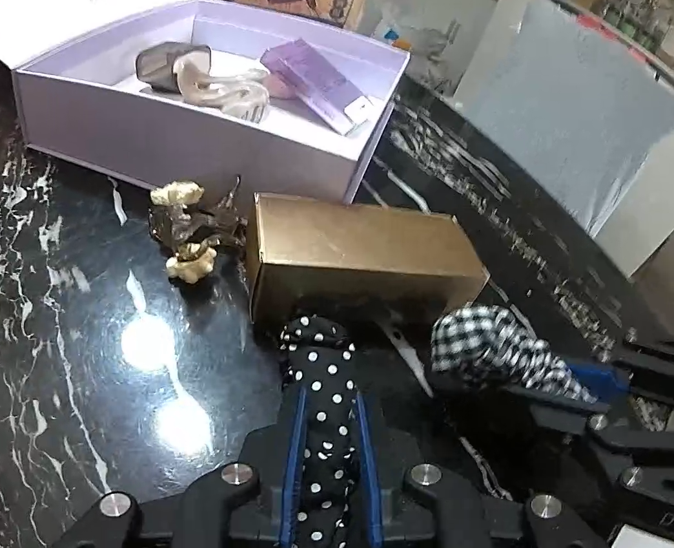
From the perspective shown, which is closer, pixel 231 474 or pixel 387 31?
pixel 231 474

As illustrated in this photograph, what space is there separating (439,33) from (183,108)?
2.313m

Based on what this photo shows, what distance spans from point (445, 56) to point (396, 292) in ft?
7.616

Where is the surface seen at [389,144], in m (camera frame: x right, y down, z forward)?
(0.042, -0.103, 0.301)

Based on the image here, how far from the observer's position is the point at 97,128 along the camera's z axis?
17.8cm

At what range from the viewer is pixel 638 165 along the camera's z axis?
635 millimetres

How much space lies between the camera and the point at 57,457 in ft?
0.345

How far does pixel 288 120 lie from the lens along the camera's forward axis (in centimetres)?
27.8

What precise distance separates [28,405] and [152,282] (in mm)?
79

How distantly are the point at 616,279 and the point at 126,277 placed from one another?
363 millimetres

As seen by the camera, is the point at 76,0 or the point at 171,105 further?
the point at 76,0

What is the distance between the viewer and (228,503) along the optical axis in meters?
0.066

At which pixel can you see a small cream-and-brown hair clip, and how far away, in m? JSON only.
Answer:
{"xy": [190, 233], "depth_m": 0.150}

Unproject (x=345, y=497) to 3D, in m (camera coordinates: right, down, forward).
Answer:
(0.003, 0.070, 0.110)

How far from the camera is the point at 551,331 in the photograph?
0.217 meters

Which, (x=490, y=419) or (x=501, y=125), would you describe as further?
(x=501, y=125)

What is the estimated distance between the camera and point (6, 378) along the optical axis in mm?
115

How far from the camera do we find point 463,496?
67 millimetres
